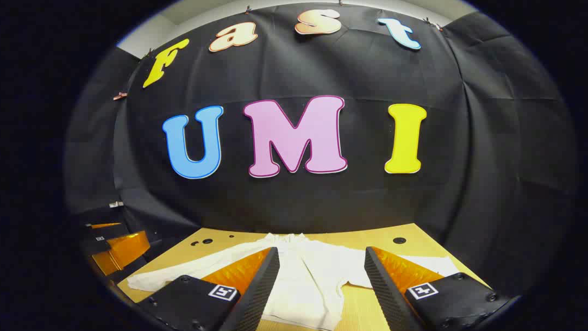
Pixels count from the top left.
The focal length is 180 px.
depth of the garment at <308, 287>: 0.37 m.
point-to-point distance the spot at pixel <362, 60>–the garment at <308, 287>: 0.91 m.
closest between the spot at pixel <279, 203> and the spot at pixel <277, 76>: The spot at pixel <277, 76>.
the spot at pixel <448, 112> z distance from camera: 0.52 m.
